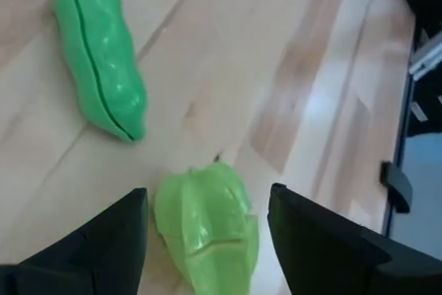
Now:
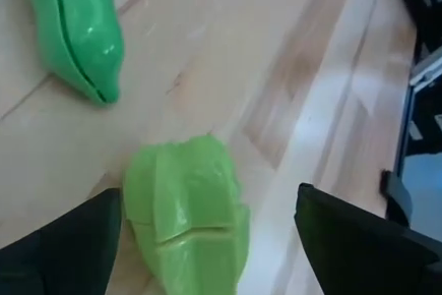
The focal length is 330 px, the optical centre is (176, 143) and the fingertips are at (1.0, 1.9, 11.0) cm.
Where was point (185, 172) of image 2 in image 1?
[204, 197]
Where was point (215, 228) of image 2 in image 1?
[229, 240]
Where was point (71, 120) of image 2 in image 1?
[109, 157]
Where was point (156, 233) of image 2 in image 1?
[185, 247]
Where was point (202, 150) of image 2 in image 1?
[216, 177]
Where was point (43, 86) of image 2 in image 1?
[84, 132]
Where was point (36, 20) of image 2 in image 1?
[75, 81]
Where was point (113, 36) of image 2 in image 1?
[137, 87]
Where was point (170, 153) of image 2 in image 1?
[191, 182]
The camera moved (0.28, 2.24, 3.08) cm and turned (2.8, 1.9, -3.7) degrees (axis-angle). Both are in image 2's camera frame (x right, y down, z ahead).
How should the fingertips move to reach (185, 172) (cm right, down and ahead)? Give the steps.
In image 1: (204, 197)
Lens distortion: small
Without the rotation = (204, 197) rotated by (-2.8, -1.9, 3.7) degrees = (189, 215)
Disparity in y = 215 - 172 = 43 px
Pixels from centre = 215 - 143 = 72 px
Depth = (focal length * move down - pixels from centre * move ahead) / disparity = (330 * 2.24 - 72 * 3.08) / 43 = (739.2 - 221.76) / 43 = 517.44 / 43 = 12.0 cm
Right of the camera = (x - centre x) * depth / focal length = (185 - 176) * 12.0 / 330 = 0.3 cm
Down from the camera = (y - centre y) * depth / focal length = (172 - 143) * 12.0 / 330 = 1.1 cm
From the fingertips = (right, down, depth) - fingertips = (0.3, 1.1, 12.0) - (1.0, 1.9, 11.0) = (-0.7, -0.8, 1.0) cm
If I closed now, would that point be between the fingertips? maybe
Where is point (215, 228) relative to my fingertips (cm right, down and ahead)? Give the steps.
In image 1: (229, 240)
Lens distortion: small
Without the rotation = (229, 240) rotated by (-2.8, -1.9, 3.7) degrees = (212, 260)
Disparity in y = 260 - 228 = 32 px
Pixels from centre = 260 - 143 = 117 px
Depth = (focal length * move down - pixels from centre * move ahead) / disparity = (330 * 2.24 - 117 * 3.08) / 32 = (739.2 - 360.36) / 32 = 378.84 / 32 = 11.8 cm
Right of the camera = (x - centre x) * depth / focal length = (215 - 176) * 11.8 / 330 = 1.4 cm
Down from the camera = (y - centre y) * depth / focal length = (228 - 143) * 11.8 / 330 = 3.0 cm
From the fingertips = (right, down, depth) - fingertips = (1.4, 3.0, 11.8) - (1.0, 1.9, 11.0) = (0.4, 1.1, 0.8) cm
If I closed now, would that point be between the fingertips? maybe
